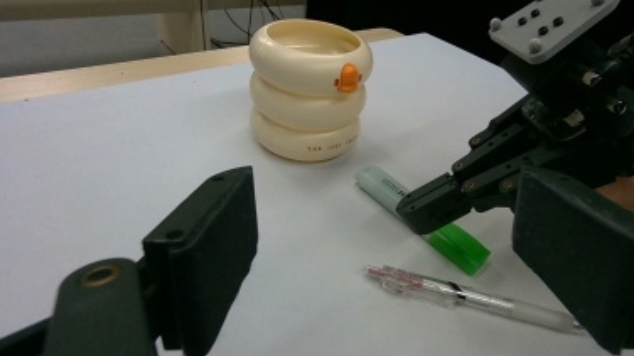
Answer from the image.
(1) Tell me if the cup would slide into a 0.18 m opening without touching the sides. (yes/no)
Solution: yes
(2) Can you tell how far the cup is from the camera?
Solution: 0.275 m
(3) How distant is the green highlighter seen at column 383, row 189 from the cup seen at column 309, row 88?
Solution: 0.099 m
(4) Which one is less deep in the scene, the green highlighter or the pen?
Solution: the pen
